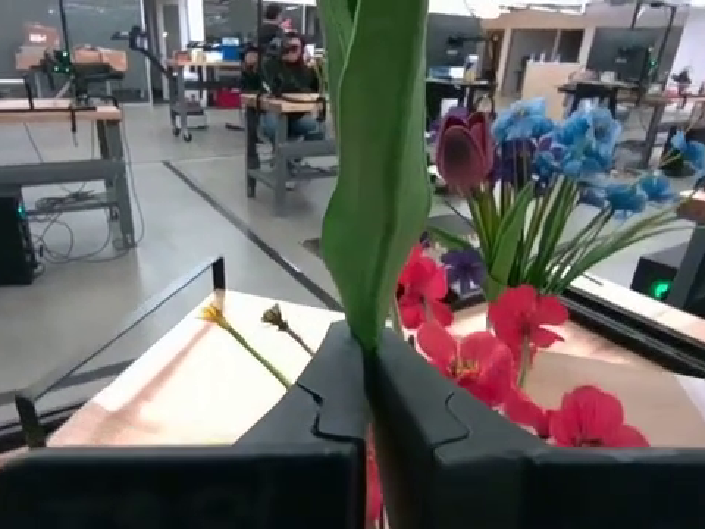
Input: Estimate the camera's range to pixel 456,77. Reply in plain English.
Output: The camera sees pixel 456,77 at a depth of 431.2 centimeters.
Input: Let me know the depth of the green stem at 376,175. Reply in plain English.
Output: The green stem at 376,175 appears at a camera distance of 8.9 centimeters.
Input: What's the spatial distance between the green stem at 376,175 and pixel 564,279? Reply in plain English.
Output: Between the green stem at 376,175 and pixel 564,279, the distance is 35.7 centimeters.
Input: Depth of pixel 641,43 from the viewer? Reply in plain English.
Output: Pixel 641,43 sits 486.4 centimeters from the camera.
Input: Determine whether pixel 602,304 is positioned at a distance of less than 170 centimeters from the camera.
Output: Yes
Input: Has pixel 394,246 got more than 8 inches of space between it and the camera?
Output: No
